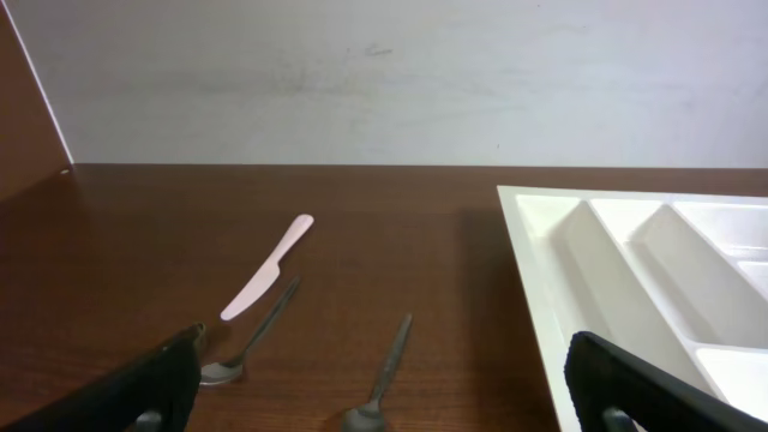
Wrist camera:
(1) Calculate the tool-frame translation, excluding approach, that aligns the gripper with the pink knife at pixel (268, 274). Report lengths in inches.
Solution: Left 4.5 inches, down 5.7 inches.
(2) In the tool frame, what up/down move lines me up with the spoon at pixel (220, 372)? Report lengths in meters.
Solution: Down 0.152 meters.
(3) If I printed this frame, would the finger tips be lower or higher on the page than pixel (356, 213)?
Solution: Lower.
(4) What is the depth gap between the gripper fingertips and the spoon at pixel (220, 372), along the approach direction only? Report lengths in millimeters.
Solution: 131 millimeters.
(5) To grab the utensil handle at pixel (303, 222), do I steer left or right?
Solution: Left.
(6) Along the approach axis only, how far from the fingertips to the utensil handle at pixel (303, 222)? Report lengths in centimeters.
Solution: 33.8 centimeters.
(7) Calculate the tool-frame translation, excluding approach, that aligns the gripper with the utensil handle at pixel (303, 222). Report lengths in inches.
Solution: Left 3.8 inches, down 5.3 inches.
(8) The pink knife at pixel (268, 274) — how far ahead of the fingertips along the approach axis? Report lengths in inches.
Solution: 9.7 inches.
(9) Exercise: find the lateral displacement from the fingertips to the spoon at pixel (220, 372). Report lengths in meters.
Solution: Left 0.119 meters.
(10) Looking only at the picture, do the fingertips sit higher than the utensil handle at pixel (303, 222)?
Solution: No.
